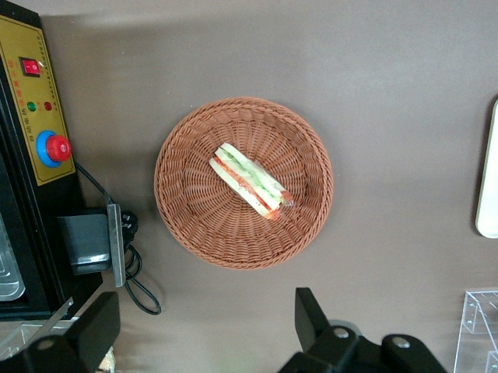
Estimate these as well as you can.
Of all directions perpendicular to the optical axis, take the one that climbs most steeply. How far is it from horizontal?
16°

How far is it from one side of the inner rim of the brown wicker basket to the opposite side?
11 in

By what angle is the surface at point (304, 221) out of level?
61°

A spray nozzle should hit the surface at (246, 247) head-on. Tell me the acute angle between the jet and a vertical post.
55°

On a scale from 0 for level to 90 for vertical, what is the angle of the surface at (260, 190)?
41°

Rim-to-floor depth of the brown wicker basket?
2 in

